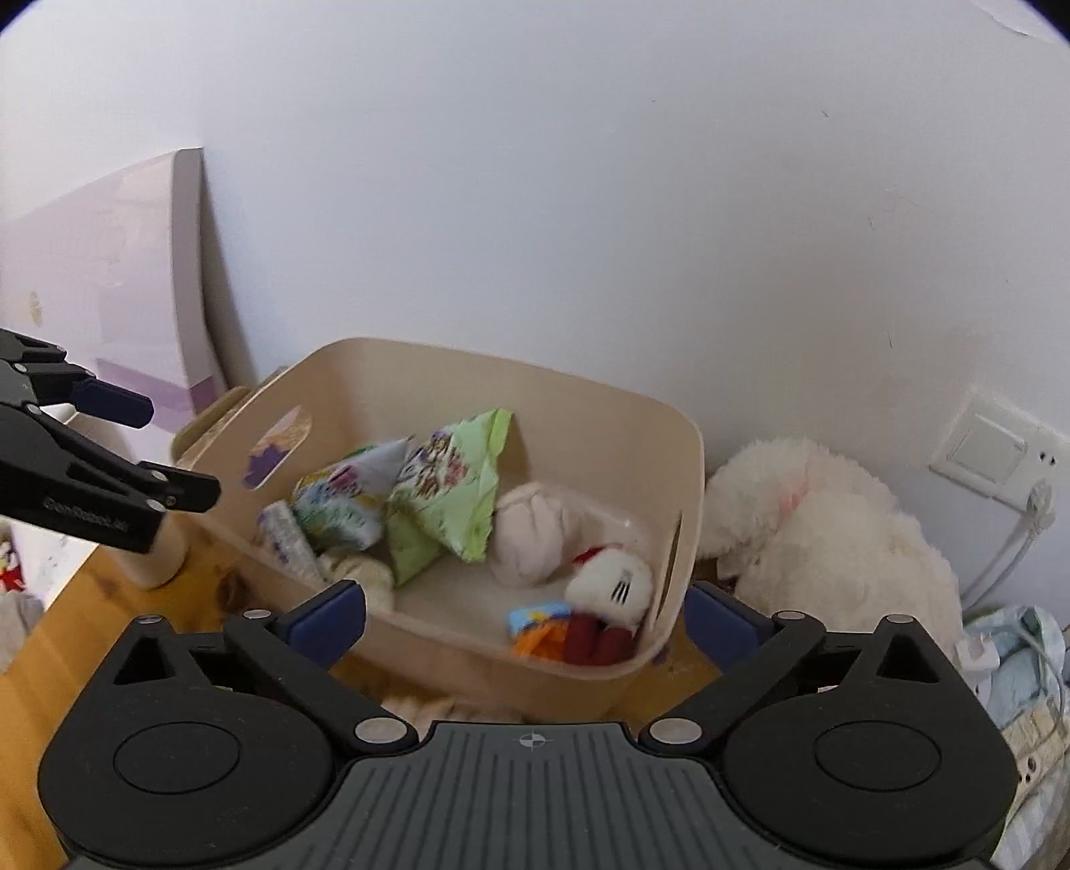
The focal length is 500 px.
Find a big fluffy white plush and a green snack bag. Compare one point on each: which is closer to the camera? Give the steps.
Big fluffy white plush: pixel (811, 533), depth ≈ 25.5 cm
Green snack bag: pixel (447, 487), depth ≈ 31.7 cm
Compare the depths: 25.5 < 31.7
Closer to the camera: big fluffy white plush
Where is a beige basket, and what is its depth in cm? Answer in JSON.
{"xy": [622, 448], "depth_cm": 35.1}
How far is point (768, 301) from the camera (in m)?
0.319
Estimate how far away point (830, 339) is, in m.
0.310
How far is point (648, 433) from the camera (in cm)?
33.5
